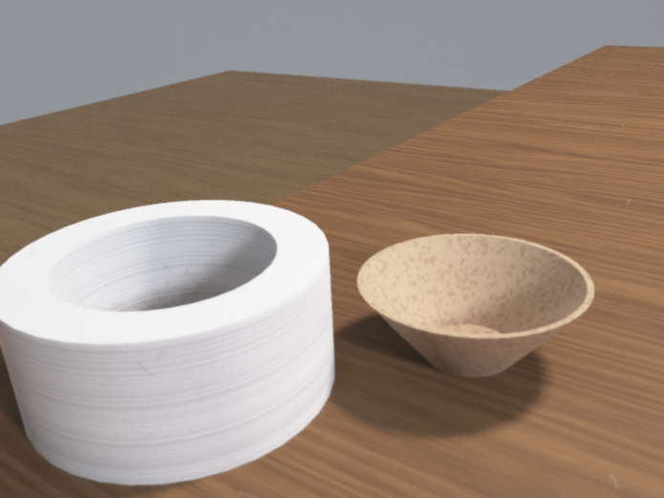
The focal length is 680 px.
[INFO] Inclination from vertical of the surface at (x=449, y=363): 39 degrees
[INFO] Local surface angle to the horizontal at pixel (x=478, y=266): 52 degrees
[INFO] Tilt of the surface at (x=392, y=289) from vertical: 38 degrees
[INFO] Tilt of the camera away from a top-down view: 66 degrees
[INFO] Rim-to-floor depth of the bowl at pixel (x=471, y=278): 2.8 centimeters
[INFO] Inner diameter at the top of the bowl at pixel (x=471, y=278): 7.7 centimeters
